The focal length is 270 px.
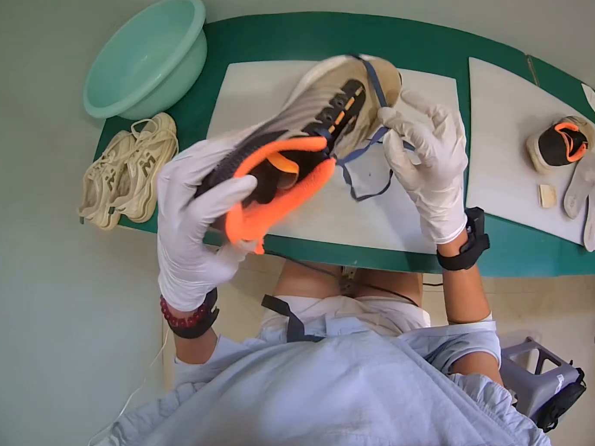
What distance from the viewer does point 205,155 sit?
20.3cm

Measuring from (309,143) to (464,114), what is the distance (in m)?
0.432

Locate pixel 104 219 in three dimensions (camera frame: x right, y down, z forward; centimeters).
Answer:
(-44.8, -0.2, 49.8)

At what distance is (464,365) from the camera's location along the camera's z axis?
0.858 ft

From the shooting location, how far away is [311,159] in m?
0.227

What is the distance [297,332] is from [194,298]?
0.264m

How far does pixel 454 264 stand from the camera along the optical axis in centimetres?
29.1

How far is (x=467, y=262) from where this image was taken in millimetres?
286

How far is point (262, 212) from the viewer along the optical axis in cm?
23.9

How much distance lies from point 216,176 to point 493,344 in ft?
1.250

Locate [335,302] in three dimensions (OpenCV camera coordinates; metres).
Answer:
(0.085, 0.179, 0.577)

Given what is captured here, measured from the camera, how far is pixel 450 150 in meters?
0.217

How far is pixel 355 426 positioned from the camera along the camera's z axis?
180mm

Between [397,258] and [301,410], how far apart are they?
11.90 inches

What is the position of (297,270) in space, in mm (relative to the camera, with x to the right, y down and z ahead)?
(-1, 107, 593)

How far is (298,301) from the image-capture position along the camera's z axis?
0.592 m
